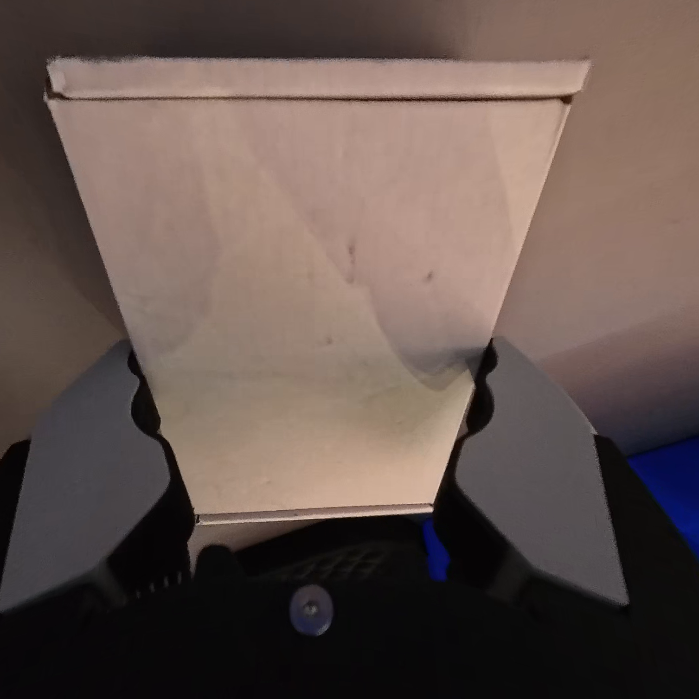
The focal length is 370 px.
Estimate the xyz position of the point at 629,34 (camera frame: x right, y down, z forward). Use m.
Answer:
(0.084, -0.096, 0.123)

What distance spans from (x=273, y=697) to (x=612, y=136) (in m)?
0.18

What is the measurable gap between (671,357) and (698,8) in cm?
15.5

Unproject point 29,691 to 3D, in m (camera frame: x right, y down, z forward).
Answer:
(-0.037, 0.040, 0.040)

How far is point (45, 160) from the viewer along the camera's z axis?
0.374 feet

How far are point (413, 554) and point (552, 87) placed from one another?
27.5cm

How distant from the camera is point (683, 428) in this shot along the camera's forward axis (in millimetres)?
255

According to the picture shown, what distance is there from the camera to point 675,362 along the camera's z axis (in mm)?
217

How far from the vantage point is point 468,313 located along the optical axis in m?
0.11

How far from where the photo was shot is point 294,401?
4.67 inches

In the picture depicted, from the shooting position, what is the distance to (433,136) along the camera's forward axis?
0.08 m

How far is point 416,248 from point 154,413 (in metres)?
0.08

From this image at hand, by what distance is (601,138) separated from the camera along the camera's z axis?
0.14 m

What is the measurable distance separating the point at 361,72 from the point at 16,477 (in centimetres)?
10.4

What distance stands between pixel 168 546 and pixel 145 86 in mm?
88

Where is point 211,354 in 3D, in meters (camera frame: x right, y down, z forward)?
(-0.041, 0.002, 0.105)

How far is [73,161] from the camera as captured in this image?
0.07 metres

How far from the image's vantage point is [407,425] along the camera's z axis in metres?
0.13
